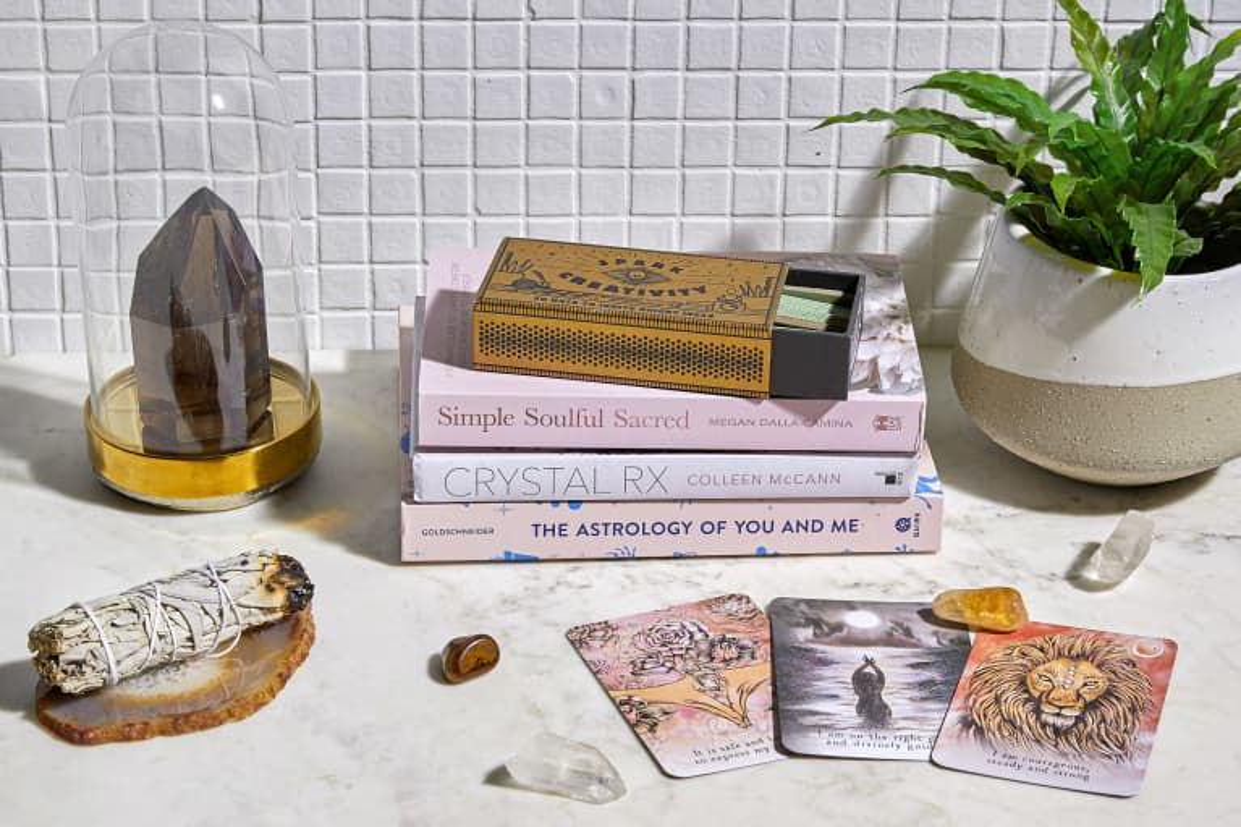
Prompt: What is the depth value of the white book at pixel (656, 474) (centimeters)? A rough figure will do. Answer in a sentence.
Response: The distance between the lens and the white book at pixel (656, 474) is 103 centimeters.

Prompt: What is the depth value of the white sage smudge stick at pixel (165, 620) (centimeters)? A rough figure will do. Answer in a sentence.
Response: The distance between the lens and the white sage smudge stick at pixel (165, 620) is 94 centimeters.

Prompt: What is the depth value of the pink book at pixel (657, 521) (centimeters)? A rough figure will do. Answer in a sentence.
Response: The distance between the lens and the pink book at pixel (657, 521) is 104 centimeters.

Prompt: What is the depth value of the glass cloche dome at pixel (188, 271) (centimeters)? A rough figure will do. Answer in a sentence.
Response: The distance between the lens and the glass cloche dome at pixel (188, 271) is 105 centimeters.

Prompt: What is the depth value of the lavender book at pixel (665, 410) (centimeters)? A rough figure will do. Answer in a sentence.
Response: The distance between the lens and the lavender book at pixel (665, 410) is 102 centimeters.

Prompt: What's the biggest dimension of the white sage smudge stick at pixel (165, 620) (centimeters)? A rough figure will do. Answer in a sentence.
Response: Based on the photo, the length of the white sage smudge stick at pixel (165, 620) is estimated at 11 centimeters.

